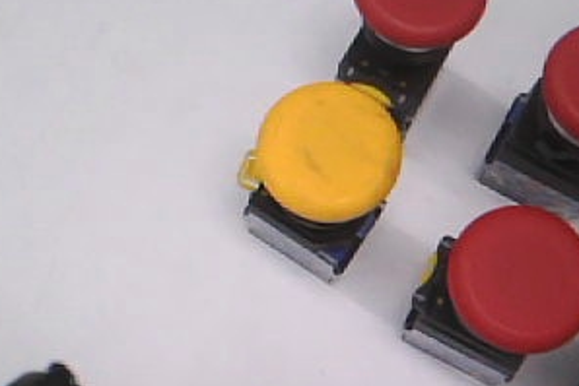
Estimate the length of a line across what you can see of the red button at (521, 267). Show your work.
Real span: about 3.8 cm
Opposite edges: (521, 206), (521, 352)
Span in pixels = 352 - 206 = 146 px
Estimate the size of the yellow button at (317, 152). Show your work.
Real span: about 3.8 cm
Opposite edges: (255, 152), (401, 152)
Span in pixels = 401 - 255 = 146 px
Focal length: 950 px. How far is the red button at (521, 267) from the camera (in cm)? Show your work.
Depth = focal length * real span / span in pixels = 950 * 3.8 / 146 = 24.7 cm
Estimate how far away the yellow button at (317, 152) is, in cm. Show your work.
Depth = focal length * real span / span in pixels = 950 * 3.8 / 146 = 24.7 cm
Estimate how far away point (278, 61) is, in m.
0.335
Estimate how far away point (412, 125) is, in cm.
33.3
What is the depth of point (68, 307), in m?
0.304
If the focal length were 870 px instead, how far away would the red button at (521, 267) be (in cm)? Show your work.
Depth = focal length * real span / span in pixels = 870 * 3.8 / 146 = 22.6 cm
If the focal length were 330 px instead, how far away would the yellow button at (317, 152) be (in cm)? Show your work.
Depth = focal length * real span / span in pixels = 330 * 3.8 / 146 = 8.6 cm
